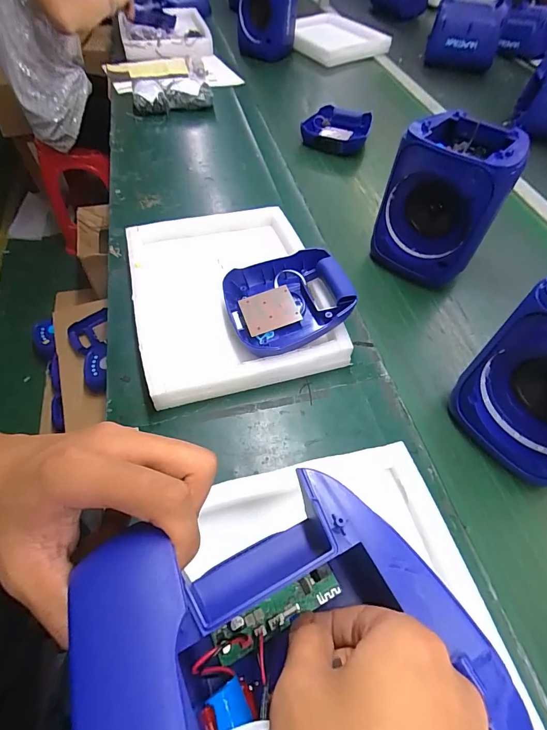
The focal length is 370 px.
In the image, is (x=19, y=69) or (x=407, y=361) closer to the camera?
(x=407, y=361)

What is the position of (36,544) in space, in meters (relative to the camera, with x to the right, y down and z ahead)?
(-0.112, 0.085, 0.175)

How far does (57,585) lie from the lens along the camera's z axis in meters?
0.17

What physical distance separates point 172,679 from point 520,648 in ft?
1.32

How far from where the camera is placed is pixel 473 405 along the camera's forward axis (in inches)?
18.48

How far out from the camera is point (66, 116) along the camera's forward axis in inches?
50.05

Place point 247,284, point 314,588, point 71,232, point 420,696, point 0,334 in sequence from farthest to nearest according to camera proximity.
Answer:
point 71,232
point 0,334
point 247,284
point 314,588
point 420,696

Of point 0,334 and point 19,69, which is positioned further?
point 0,334

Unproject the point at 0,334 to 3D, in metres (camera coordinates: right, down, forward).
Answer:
(-1.029, -0.116, 1.395)

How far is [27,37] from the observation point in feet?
3.70

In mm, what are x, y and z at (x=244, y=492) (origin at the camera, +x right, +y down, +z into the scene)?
(-31, 138, 401)

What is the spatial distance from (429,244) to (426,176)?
11.1 cm

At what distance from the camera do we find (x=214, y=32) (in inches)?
49.06

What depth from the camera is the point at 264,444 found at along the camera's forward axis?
0.48 metres

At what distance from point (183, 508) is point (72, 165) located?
1.72m

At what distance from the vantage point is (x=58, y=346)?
1308 millimetres

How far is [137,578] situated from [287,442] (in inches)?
13.02

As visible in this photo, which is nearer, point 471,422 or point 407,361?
point 471,422

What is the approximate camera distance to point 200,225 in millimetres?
672

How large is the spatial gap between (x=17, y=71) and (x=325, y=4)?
1.46 meters

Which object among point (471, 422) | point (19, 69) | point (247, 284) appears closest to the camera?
point (471, 422)

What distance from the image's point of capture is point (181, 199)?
30.29 inches

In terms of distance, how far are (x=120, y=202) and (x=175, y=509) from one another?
774 mm
